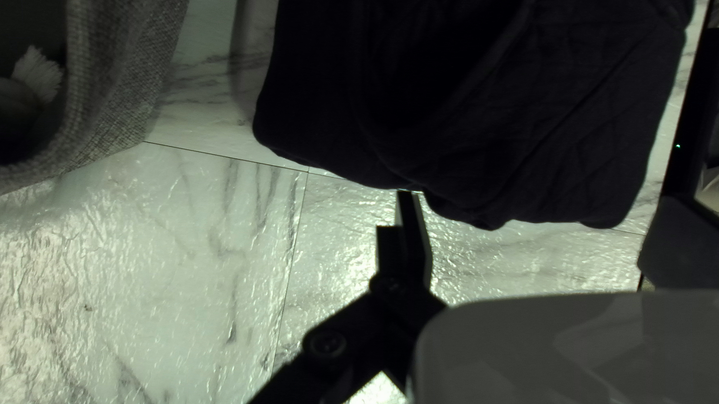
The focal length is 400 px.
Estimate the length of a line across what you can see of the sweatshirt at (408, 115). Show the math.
True size ≈ 22.1 cm
Edges: (254, 115), (662, 115)
Apparent size = 662 − 254 = 408 px
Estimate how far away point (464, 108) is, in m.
0.175
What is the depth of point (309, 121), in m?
0.197
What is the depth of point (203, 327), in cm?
24.9
